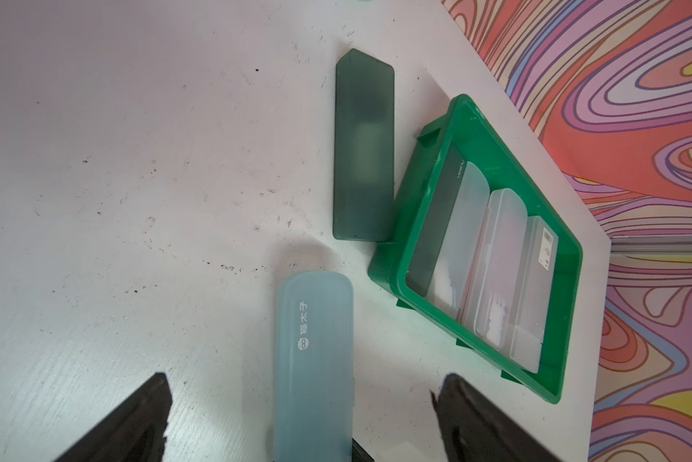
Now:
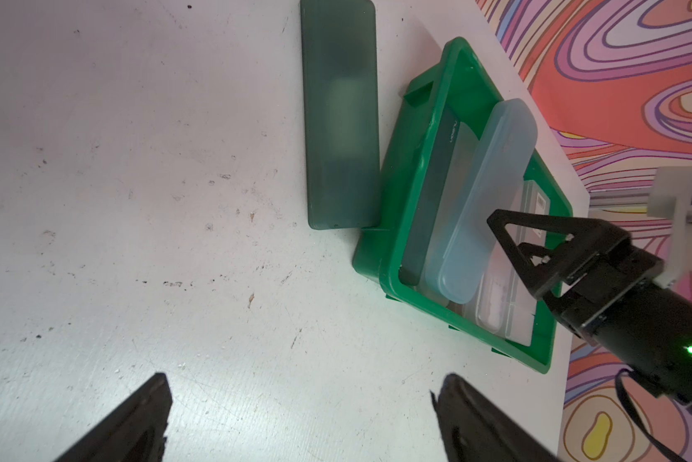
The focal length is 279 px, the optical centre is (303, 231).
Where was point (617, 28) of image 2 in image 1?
[616, 88]
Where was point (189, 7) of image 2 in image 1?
[256, 70]
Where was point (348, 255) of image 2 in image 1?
[364, 265]
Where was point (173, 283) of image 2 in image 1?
[227, 267]
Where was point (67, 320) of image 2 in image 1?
[155, 282]
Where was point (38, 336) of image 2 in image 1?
[135, 291]
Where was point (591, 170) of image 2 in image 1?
[610, 216]
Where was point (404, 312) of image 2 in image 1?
[413, 322]
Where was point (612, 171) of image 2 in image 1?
[632, 218]
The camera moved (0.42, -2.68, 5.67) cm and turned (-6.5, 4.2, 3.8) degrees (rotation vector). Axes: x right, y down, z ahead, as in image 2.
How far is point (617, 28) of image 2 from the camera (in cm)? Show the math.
Match in image 1: (616, 88)
Lens distortion: small, but non-square pixels can throw off triangulation
Depth ≈ 41.1 cm
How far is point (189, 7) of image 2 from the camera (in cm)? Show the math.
Match in image 1: (256, 70)
Lens distortion: small, but non-square pixels can throw off triangulation
Depth ≈ 19.8 cm
